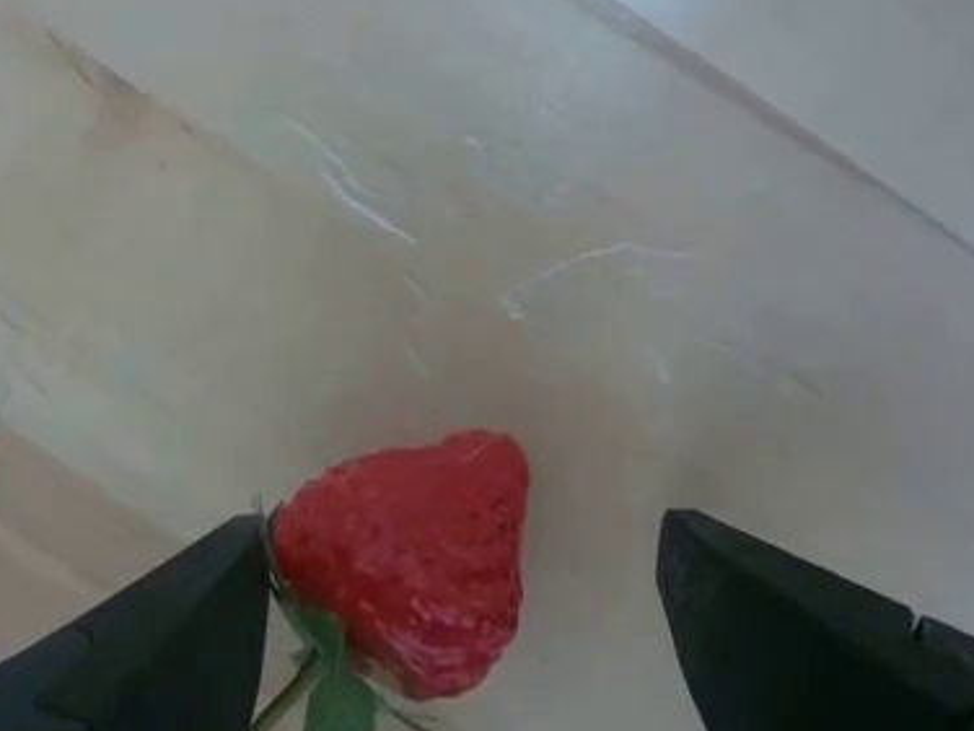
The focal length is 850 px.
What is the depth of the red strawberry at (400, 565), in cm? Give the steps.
Actual size ≈ 2.9 cm
Edges: (400, 449), (400, 690)
Size in the image = 690 − 449 = 241 px
Distance = focal length × actual size / size in the image = 850 × 2.9 / 241 = 10.2 cm
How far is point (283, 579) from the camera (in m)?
0.10
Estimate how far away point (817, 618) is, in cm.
7.4
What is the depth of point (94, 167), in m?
0.12
